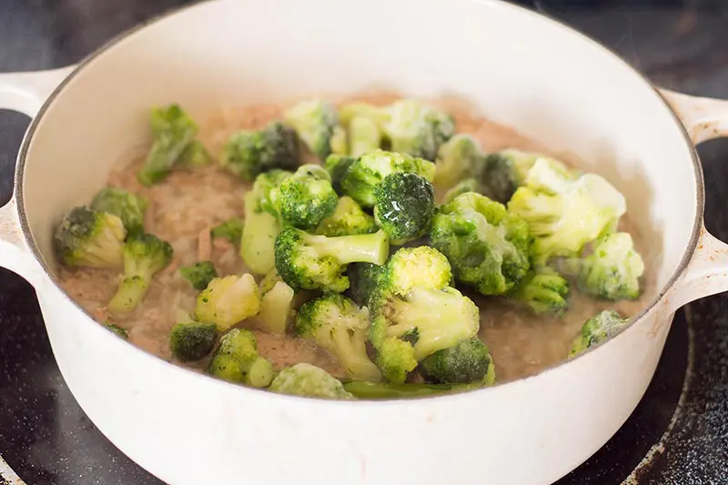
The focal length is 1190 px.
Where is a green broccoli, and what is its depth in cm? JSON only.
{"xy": [417, 311], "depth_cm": 45.1}
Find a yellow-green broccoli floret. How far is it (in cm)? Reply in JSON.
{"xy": [228, 300], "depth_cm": 46.7}
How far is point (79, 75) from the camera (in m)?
0.517
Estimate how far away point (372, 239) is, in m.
0.468
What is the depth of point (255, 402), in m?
0.374
